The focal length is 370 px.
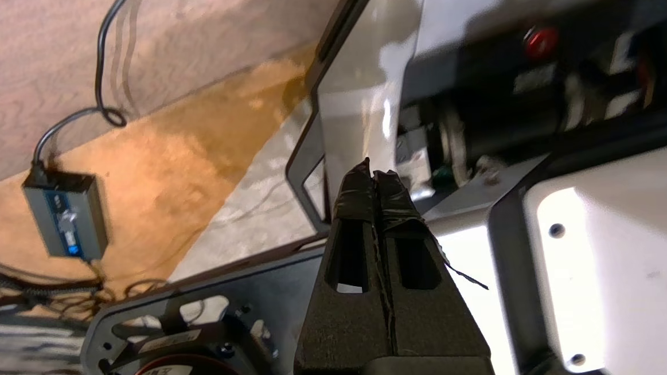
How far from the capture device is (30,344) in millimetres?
1130

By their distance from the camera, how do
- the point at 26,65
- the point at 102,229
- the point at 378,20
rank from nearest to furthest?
the point at 378,20 < the point at 26,65 < the point at 102,229

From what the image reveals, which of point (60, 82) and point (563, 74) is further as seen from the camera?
point (60, 82)

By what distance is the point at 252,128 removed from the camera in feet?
2.243

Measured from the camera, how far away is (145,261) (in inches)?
36.23

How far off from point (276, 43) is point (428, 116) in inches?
10.63

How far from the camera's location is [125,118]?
2.050 feet

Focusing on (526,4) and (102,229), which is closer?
(526,4)

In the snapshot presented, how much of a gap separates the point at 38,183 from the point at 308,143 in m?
0.534

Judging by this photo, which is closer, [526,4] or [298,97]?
[526,4]

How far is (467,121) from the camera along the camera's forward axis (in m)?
0.476

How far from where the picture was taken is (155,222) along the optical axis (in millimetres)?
826

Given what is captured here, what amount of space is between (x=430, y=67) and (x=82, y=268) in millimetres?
947

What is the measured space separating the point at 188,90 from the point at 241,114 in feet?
0.302

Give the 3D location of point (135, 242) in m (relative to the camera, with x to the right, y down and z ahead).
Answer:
(-0.458, 0.126, 0.865)

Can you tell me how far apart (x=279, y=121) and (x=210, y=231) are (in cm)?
34.0

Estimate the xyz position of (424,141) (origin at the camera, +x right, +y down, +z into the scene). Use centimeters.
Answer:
(11.9, -6.1, 49.5)

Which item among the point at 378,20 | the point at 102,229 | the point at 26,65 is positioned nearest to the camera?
the point at 378,20

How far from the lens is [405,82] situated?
37.7 centimetres

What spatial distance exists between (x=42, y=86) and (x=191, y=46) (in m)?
0.250

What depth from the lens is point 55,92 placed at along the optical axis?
0.604m

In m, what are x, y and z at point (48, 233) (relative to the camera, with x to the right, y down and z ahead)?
(-0.560, 0.091, 0.735)

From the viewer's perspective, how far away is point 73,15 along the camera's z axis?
0.530m
